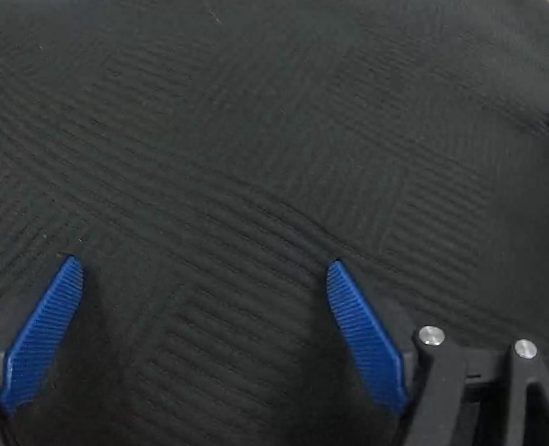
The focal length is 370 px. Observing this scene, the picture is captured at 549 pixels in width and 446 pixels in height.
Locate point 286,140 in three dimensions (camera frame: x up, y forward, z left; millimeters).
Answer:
(34, 149, -5)

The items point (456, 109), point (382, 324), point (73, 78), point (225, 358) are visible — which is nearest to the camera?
point (382, 324)

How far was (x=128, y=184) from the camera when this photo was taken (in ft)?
0.416

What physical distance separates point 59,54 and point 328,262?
16.0 cm

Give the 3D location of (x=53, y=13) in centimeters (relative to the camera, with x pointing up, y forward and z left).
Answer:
(11.9, 15.9, 12.5)

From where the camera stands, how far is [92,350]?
100 mm

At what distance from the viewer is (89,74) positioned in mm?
146

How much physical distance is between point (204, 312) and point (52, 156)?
0.280 feet

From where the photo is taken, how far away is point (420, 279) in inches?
5.18

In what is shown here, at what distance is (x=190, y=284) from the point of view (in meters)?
0.116

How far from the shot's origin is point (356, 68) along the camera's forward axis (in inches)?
7.11

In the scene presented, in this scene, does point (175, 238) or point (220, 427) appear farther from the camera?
point (175, 238)

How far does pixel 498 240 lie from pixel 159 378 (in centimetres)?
14.9

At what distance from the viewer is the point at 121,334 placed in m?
0.105

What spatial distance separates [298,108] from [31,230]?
0.121 meters

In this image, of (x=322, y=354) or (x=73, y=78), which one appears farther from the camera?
(x=73, y=78)

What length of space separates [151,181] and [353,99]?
10.3 centimetres

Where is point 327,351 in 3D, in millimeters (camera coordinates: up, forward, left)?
(-42, 116, -19)

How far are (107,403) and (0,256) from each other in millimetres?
63

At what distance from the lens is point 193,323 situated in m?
0.111

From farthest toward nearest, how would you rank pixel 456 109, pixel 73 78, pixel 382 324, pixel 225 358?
pixel 456 109 > pixel 73 78 > pixel 225 358 > pixel 382 324

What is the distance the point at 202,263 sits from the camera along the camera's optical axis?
0.393 ft

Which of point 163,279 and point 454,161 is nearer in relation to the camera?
point 163,279
